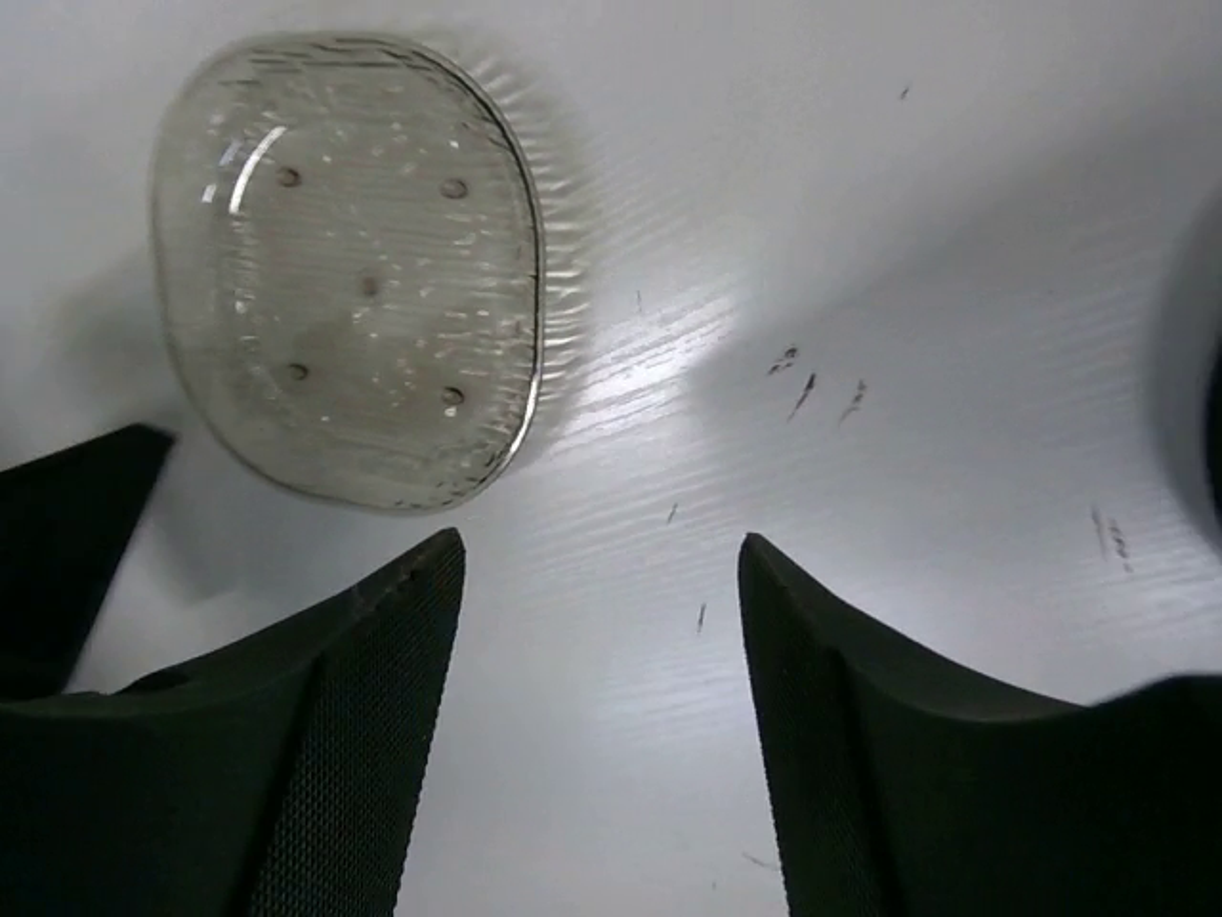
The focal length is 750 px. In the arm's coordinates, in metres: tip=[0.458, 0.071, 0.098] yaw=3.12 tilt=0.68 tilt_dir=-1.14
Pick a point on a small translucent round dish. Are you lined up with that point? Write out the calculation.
Small translucent round dish: at (350, 224)
Where the gripper would land if it went straight down: (705, 445)
Gap right in the picture ~ -0.119 m
Gap up in the picture ~ 0.065 m
Picture right, in the arm's axes = (cos(yaw), sin(yaw)) = (cos(3.12), sin(3.12)) = (-1.000, 0.022)
Picture up, in the arm's axes = (-sin(yaw), cos(yaw)) = (-0.022, -1.000)
Move = gap right * picture right + gap up * picture up = -0.119 * (-1.000, 0.022) + 0.065 * (-0.022, -1.000) = (0.118, -0.068) m
Target = tip + move = (0.458, 0.071) + (0.118, -0.068) = (0.576, 0.003) m
Length of the move = sqrt(0.118**2 + (-0.068)**2) = 0.136 m
Lined up (within 0.02 m)? 0.136 >= 0.02, so no
